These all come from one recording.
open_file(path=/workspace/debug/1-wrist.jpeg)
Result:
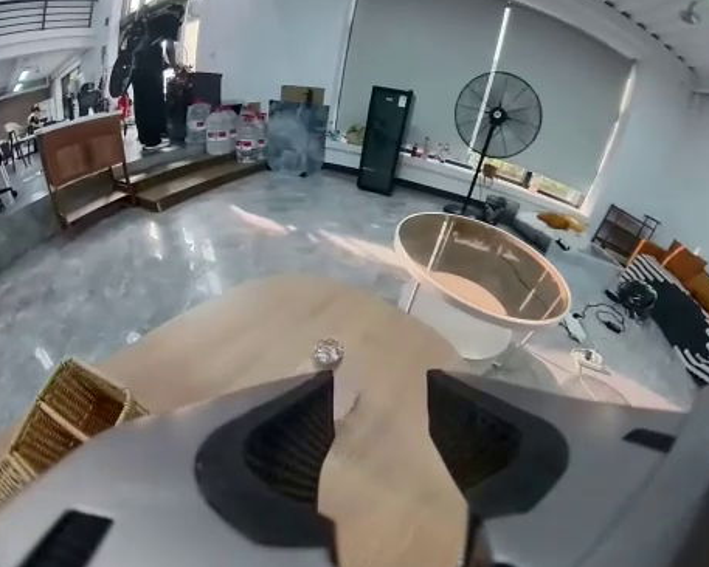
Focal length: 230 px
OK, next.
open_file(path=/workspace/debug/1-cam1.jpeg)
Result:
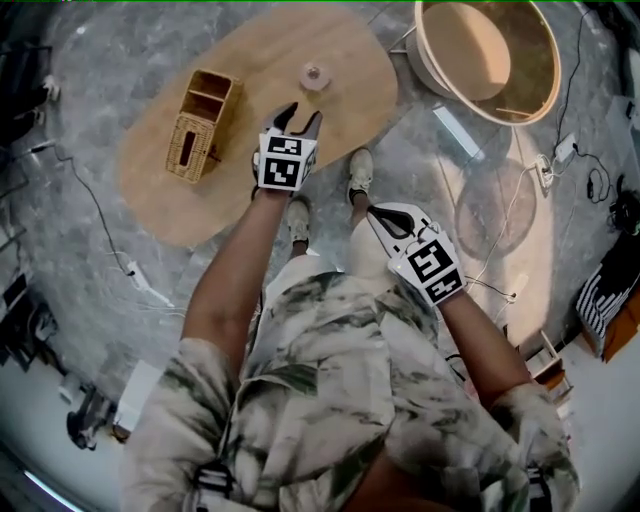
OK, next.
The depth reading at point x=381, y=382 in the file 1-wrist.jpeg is 0.349 metres.
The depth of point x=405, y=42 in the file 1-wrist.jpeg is 1.914 metres.
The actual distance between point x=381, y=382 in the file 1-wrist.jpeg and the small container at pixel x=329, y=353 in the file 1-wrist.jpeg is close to 0.137 metres.
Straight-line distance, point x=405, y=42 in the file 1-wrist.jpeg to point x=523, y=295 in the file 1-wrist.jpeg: 3.179 metres.
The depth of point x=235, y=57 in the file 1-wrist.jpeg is 2.401 metres.
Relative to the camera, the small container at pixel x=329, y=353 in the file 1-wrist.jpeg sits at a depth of 0.255 metres.
